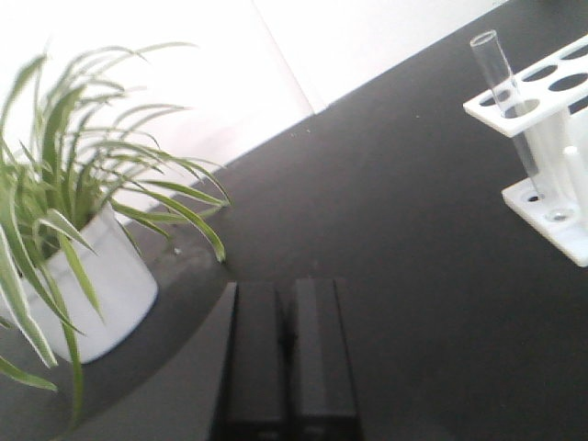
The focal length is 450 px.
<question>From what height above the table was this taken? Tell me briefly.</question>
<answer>The camera is at 24.1 cm.</answer>
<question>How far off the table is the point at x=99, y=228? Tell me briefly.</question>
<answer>It's 11.7 cm up.</answer>
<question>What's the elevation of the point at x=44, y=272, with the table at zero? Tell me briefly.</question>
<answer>It's 12.4 cm up.</answer>
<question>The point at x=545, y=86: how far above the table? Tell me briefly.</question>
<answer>It's 9.5 cm up.</answer>
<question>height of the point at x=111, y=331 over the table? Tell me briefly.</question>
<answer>It's 1.6 cm up.</answer>
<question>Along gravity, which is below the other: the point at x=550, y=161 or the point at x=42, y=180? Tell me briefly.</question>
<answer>The point at x=550, y=161 is lower.</answer>
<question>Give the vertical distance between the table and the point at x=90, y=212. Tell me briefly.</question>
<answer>Its height is 13.4 cm.</answer>
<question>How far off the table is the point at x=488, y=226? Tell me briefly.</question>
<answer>Its height is 0.0 cm.</answer>
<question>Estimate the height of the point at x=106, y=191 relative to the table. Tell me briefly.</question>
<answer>It's 14.4 cm up.</answer>
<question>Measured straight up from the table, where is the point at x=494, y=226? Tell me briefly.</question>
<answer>It's 0.0 cm up.</answer>
